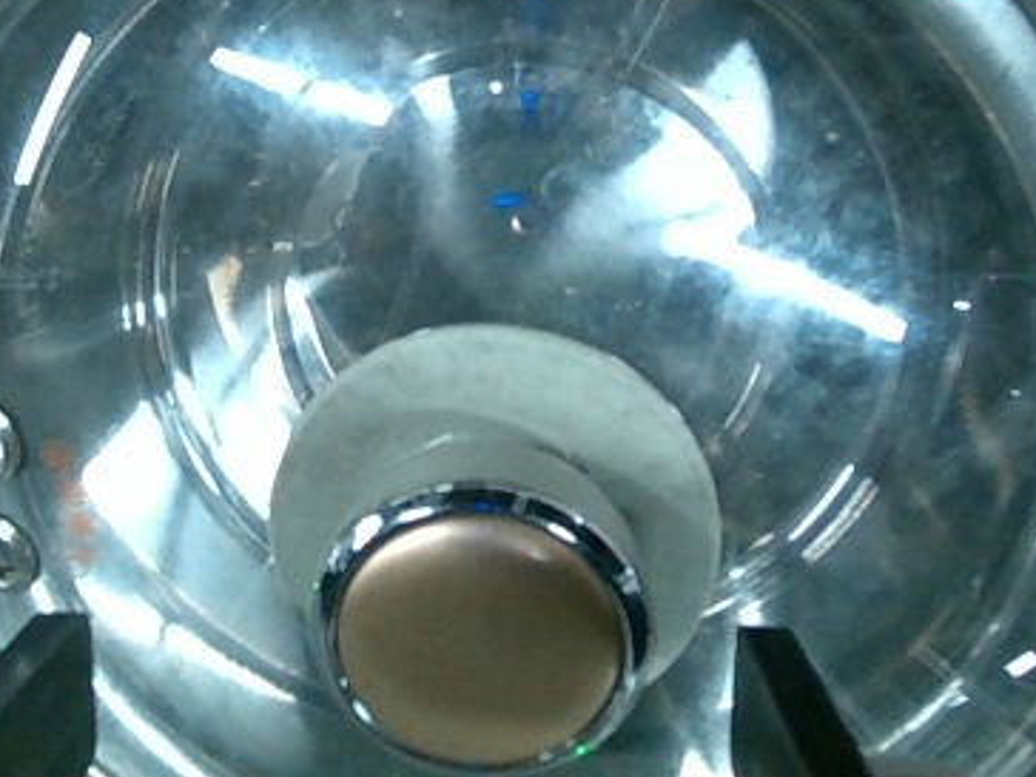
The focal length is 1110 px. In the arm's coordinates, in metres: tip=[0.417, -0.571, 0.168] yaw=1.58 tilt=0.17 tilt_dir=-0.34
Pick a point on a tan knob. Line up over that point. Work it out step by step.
Tan knob: pixel (482, 627)
Where the gripper would land: (481, 334)
Gap right in the image: about 0.012 m
Gap up in the image: about 0.026 m, after correcting for the viewing angle (in raw pixels, the point is below the landing spot)
Image right, in the arm's axes = (cos(yaw), sin(yaw)) = (cos(1.58), sin(1.58)) = (-0.009, 1.000)
Image up, in the arm's axes = (-sin(yaw), cos(yaw)) = (-1.000, -0.009)
Move = gap right * image right + gap up * image up = 0.012 * (-0.009, 1.000) + 0.026 * (-1.000, -0.009) = (-0.026, 0.012) m
Goal = tip + move = (0.417, -0.571) + (-0.026, 0.012) = (0.391, -0.559) m
Length of the move = sqrt((-0.026)^2 + 0.012^2) = 0.029 m
Lined up before the move (within 0.02 m)? 0.029 >= 0.02, so no
